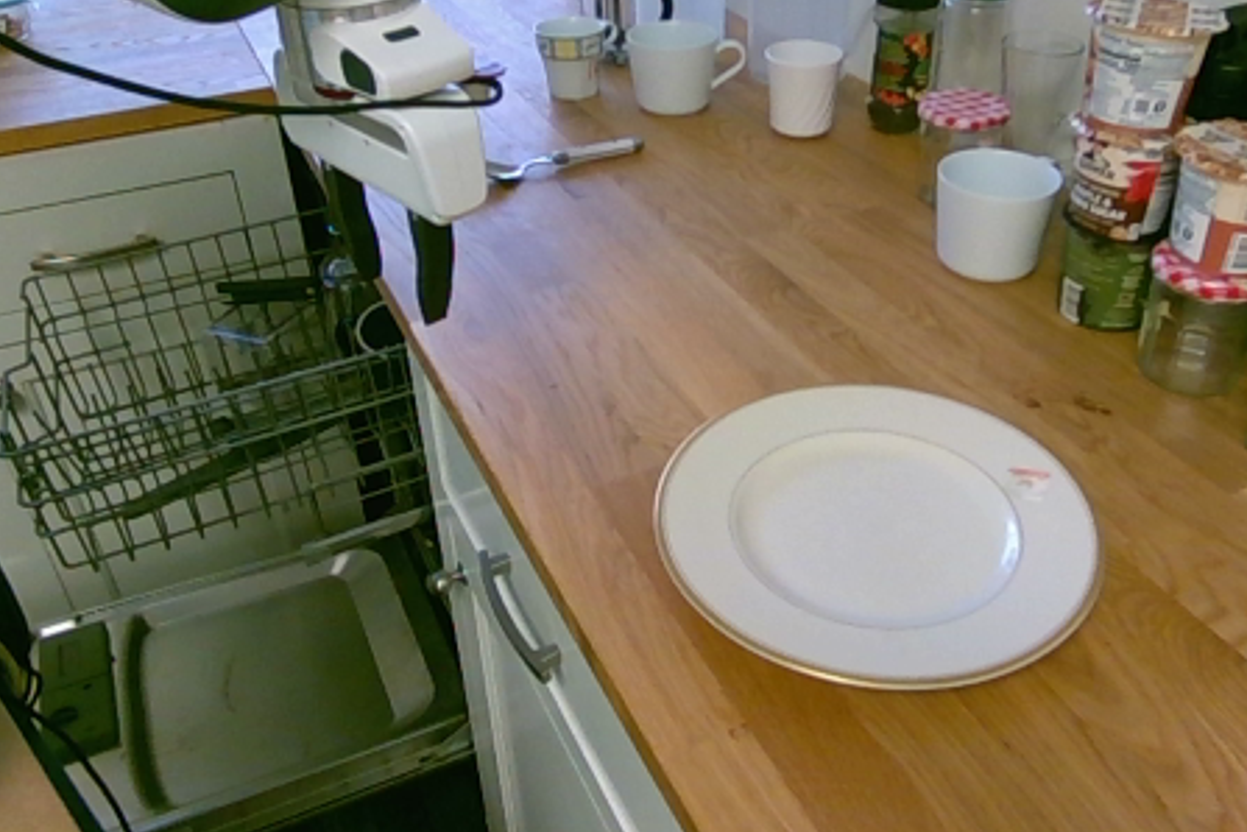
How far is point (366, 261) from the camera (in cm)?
79.8
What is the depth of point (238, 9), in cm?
56.8
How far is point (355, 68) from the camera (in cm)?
62.9
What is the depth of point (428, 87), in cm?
63.1
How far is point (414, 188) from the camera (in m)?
0.668
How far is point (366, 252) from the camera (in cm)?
79.5
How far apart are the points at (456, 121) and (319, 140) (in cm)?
14.7
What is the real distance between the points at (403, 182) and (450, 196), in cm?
4.1
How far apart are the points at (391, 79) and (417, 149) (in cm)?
4.2
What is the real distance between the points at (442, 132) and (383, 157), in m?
0.062
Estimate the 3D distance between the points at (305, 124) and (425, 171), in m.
0.157
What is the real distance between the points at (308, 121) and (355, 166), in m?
0.059
